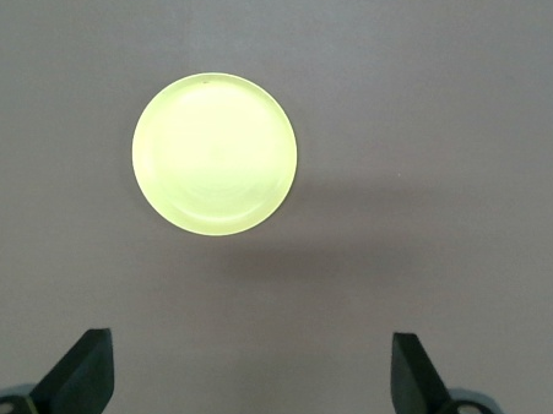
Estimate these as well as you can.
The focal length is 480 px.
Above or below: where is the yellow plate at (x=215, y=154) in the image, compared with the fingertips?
Above.
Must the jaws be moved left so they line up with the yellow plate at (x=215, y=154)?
Yep.
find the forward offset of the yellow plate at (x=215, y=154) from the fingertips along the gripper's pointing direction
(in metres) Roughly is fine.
About 0.40 metres.
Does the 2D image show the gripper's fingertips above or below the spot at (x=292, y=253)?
Below.
